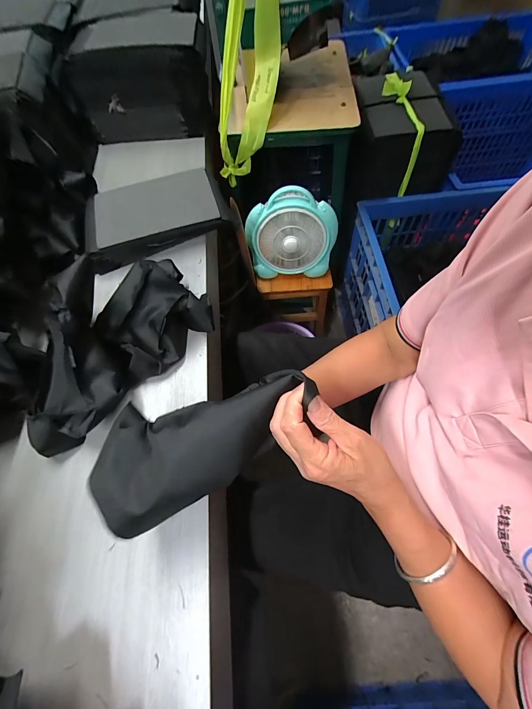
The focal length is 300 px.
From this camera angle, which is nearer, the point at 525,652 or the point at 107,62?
the point at 525,652

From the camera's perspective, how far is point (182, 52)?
1.912ft

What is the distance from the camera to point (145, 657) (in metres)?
0.30

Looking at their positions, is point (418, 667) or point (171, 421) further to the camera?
point (418, 667)

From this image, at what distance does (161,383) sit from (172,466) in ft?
0.62

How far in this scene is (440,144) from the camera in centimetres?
88.7

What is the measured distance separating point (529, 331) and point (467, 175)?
5.770ft

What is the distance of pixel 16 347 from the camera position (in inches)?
15.61

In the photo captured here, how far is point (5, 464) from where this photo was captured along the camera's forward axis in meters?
0.40

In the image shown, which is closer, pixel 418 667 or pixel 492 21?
pixel 418 667

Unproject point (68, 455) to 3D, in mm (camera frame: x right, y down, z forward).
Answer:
(-264, 135, 399)

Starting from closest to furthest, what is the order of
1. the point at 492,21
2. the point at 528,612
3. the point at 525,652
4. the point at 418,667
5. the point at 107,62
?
the point at 528,612, the point at 525,652, the point at 107,62, the point at 418,667, the point at 492,21

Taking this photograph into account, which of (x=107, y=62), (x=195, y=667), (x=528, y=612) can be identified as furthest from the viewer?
(x=107, y=62)

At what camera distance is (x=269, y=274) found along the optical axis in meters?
0.90

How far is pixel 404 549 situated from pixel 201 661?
0.23m

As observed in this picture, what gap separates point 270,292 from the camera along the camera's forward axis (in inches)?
34.99

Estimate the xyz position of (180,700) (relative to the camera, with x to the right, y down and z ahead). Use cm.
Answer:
(-8.3, 33.6, 29.0)

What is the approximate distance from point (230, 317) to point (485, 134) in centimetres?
147.6

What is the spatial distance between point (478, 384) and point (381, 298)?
0.64 m

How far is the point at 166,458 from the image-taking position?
27.7 centimetres

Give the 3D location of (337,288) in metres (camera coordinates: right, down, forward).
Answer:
(0.320, -0.297, 1.337)

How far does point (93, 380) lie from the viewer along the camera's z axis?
14.78 inches

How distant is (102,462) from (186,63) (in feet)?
2.52
